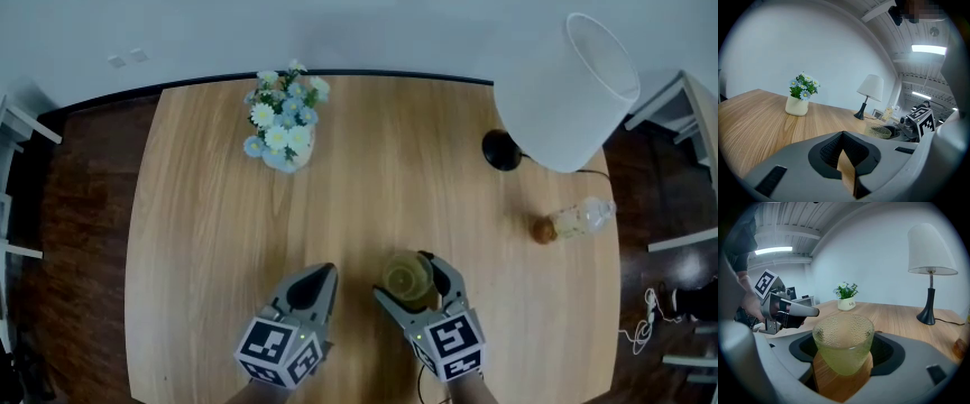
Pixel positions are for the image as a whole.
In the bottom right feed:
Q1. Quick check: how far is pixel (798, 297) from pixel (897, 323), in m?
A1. Close to 2.883 m.

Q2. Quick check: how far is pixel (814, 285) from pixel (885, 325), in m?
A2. Close to 2.355 m.

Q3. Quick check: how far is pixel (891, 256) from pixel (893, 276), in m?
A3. Close to 0.220 m.

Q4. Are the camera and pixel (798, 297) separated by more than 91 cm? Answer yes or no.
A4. Yes

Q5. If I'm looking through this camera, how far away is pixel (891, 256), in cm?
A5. The depth is 45.3 cm.

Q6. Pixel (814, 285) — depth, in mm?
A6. Somewhere near 2055 mm.

